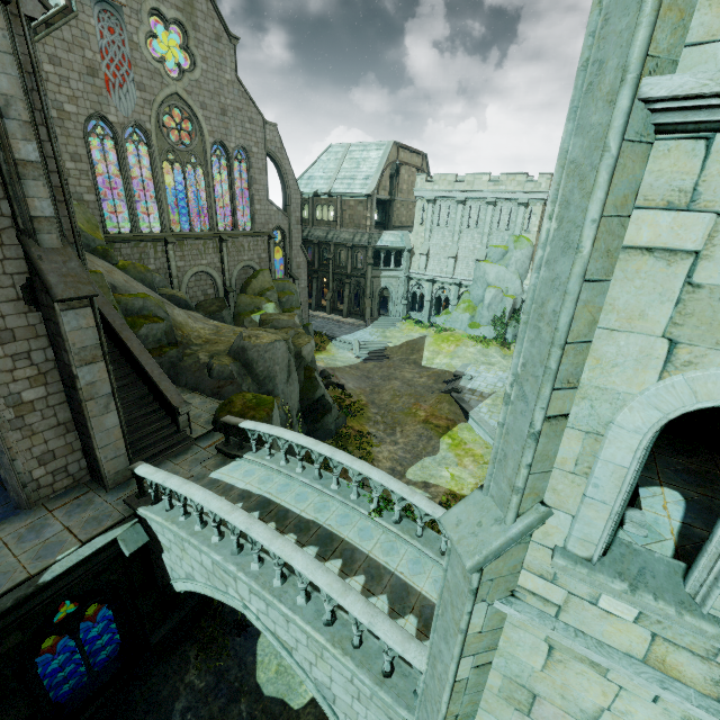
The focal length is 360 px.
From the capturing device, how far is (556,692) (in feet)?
13.9

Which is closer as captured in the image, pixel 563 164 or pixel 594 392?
pixel 563 164

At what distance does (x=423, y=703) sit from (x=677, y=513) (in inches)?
186

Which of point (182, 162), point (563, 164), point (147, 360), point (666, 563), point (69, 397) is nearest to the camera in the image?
point (563, 164)

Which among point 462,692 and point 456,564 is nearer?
point 456,564

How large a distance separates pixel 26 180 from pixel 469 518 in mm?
11451

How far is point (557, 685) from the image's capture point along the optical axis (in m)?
4.19

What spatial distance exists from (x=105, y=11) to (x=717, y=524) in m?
33.4

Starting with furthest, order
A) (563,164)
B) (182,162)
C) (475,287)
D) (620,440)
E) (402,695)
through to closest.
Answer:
(475,287), (182,162), (402,695), (620,440), (563,164)

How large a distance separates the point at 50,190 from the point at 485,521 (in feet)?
38.4

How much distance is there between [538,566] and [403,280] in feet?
139

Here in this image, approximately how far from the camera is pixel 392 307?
45.6 metres

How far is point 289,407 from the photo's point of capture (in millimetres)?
19531

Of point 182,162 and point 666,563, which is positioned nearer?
point 666,563

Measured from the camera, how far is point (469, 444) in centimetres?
2380

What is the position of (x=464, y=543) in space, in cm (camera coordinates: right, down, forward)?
(109, 192, 375)

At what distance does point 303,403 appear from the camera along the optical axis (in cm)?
2186

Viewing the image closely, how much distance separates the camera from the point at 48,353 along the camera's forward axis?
984 cm

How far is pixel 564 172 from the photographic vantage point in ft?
9.04

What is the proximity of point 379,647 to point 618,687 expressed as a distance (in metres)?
4.57

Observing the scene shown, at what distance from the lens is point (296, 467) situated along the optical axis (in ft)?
37.4

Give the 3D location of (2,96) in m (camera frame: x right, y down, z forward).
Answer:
(-7.58, -5.60, 7.64)

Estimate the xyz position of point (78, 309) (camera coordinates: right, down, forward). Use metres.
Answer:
(-7.26, -1.29, 9.27)
